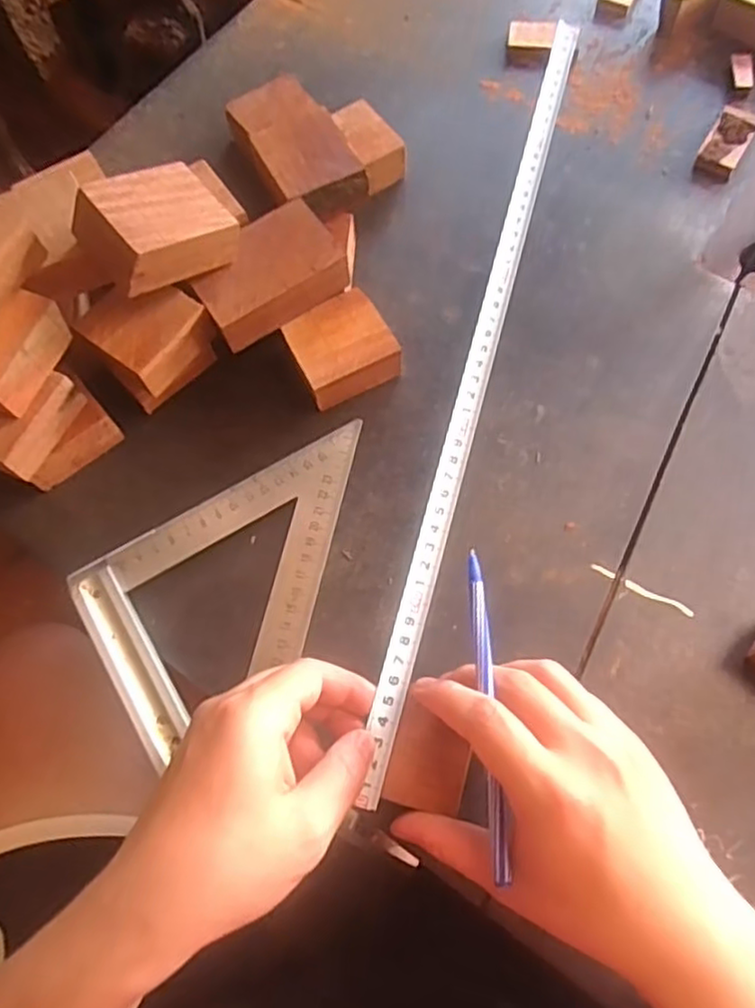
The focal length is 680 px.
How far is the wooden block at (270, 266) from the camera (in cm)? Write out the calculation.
Edge pixels: (206, 310), (332, 235)
Physical span ≈ 8.8 cm
Span in the image = √((332 - 206)² + (310 - 235)²) = 147 px
Depth = focal length · physical span / span in the image = 680 · 8.8 / 147 = 40.7 cm
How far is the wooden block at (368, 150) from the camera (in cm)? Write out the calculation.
Edge pixels: (354, 101), (394, 185)
Physical span ≈ 6.5 cm
Span in the image = √((394 - 354)² + (185 - 101)²) = 93 px
Depth = focal length · physical span / span in the image = 680 · 6.5 / 93 = 47.5 cm
